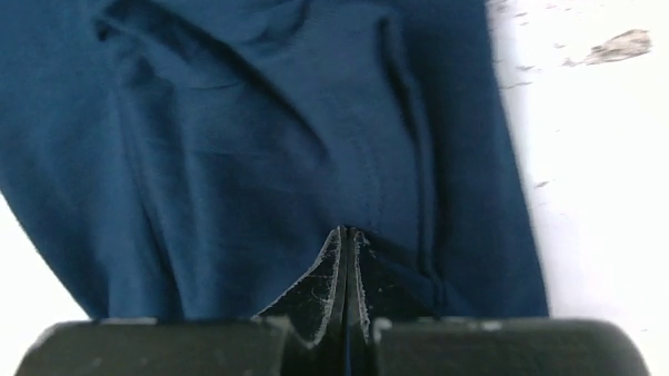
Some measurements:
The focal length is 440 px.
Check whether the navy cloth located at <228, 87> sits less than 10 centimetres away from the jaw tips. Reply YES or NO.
YES
